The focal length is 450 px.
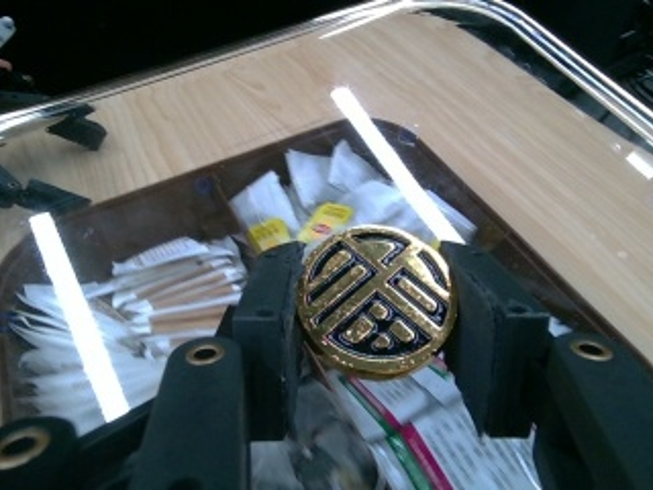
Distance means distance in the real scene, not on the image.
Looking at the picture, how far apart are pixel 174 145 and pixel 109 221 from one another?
0.136 metres

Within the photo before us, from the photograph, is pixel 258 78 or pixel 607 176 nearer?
pixel 607 176

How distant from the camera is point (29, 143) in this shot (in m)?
0.382

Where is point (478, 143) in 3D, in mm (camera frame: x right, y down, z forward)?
(132, -87, 381)

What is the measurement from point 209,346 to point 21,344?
191 millimetres

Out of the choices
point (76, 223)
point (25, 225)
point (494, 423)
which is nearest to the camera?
point (494, 423)

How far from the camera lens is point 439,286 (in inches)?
3.54

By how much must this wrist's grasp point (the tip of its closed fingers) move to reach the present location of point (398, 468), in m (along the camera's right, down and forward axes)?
(0.020, 0.086, 0.070)

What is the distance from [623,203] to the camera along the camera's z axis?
0.339m

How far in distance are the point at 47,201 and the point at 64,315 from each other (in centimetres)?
11.0

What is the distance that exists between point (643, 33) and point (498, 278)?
191.3 cm

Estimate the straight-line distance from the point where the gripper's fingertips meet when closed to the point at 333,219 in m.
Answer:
0.153

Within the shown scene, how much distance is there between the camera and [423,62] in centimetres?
46.1

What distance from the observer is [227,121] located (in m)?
0.400

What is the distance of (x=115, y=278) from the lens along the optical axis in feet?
0.835

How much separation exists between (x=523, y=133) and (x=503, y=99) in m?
0.053

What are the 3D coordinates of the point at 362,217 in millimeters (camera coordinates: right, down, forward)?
(21, -16, 254)

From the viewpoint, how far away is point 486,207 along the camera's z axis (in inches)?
9.92

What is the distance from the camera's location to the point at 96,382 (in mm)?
200

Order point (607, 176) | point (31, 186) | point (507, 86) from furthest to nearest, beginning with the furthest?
point (507, 86) > point (607, 176) > point (31, 186)

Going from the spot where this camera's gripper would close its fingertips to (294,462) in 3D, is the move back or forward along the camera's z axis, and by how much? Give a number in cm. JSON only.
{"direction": "forward", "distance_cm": 6.1}

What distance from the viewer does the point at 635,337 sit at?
0.884 feet

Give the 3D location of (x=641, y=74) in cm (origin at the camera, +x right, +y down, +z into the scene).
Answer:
(115.9, -62.7, 160.2)

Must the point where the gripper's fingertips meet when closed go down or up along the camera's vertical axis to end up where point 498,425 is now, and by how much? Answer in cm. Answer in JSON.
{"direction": "down", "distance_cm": 2.5}

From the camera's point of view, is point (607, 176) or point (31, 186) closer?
point (31, 186)

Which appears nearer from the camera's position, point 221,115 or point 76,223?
point 76,223

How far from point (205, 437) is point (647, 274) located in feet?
1.116
